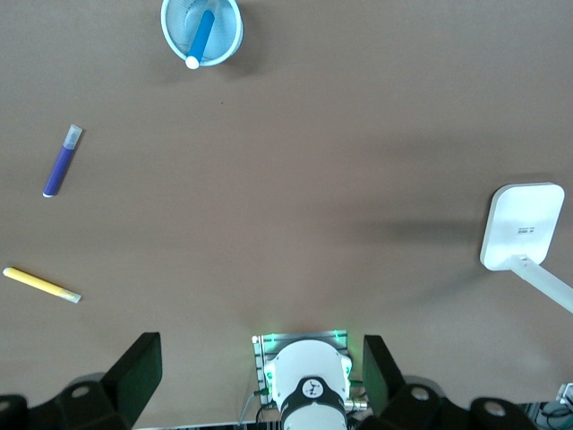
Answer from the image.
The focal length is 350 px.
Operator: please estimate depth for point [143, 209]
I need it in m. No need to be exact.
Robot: 0.59
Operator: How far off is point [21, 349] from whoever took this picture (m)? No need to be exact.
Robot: 0.70
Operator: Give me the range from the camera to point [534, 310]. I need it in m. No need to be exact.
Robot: 0.72
